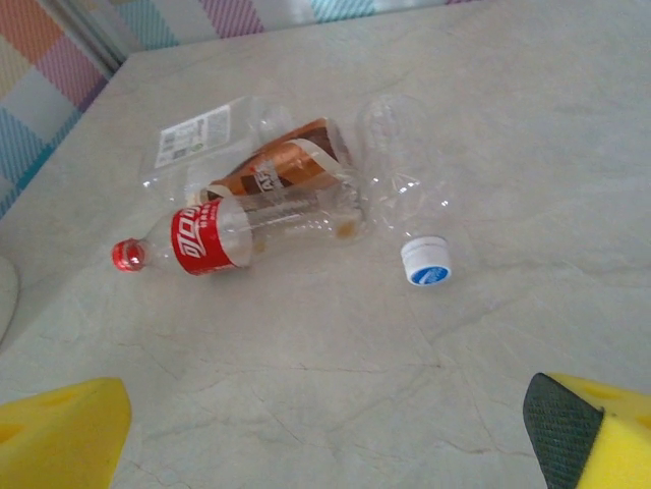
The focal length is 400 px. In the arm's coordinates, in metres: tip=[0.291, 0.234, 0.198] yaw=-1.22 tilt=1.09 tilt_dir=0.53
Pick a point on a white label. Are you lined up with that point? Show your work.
White label: at (204, 131)
Where the gripper would land if it went straight down: (425, 472)
Error right in the image ≈ -0.172 m
Error up in the image ≈ 0.309 m
Image right, in the arm's axes = (cos(yaw), sin(yaw)) = (cos(-1.22), sin(-1.22)) = (0.344, -0.939)
Image up, in the arm's axes = (-sin(yaw), cos(yaw)) = (0.939, 0.344)
Move = error right × image right + error up × image up = -0.172 × (0.344, -0.939) + 0.309 × (0.939, 0.344) = (0.231, 0.268) m
Target = tip + move = (0.291, 0.234) + (0.231, 0.268) = (0.522, 0.502) m
Distance to move = √(0.231² + 0.268²) = 0.354 m
Lined up (within 0.02 m)? 0.354 ≥ 0.02, so no
